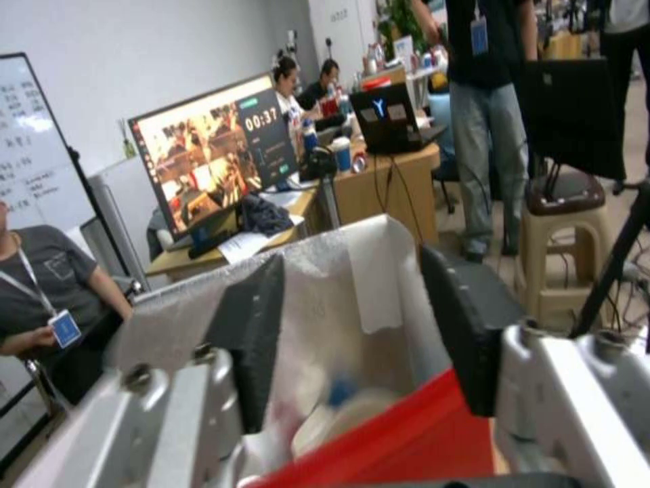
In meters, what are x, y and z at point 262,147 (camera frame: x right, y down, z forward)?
(-0.282, -0.344, 1.515)

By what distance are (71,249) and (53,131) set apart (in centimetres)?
92.1

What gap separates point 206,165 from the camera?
1327mm

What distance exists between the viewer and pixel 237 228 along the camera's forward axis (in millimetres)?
1431

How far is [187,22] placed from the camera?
3296 mm

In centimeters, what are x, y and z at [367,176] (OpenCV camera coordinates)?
(23.3, -28.3, 175.9)

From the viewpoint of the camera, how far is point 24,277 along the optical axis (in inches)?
53.30

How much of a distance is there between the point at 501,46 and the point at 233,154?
1.508 m

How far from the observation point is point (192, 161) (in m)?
1.288

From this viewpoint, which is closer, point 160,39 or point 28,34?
point 28,34

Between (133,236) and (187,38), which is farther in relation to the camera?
(187,38)

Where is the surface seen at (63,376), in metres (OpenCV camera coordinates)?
(-1.121, 0.418, 1.409)

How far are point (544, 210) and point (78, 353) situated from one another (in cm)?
206.2

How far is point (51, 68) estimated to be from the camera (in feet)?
7.055

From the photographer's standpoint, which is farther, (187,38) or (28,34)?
(187,38)

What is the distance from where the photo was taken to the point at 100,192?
7.662 ft

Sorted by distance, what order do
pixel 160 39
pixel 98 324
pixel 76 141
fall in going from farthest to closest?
pixel 160 39 > pixel 76 141 > pixel 98 324

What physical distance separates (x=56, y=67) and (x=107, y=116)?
1.196 feet

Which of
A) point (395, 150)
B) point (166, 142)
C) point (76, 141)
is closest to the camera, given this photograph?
point (166, 142)

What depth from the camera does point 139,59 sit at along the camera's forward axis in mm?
2773

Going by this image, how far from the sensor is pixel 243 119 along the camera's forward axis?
1441 millimetres

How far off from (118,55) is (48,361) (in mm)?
1975

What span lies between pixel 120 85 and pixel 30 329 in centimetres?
177.8
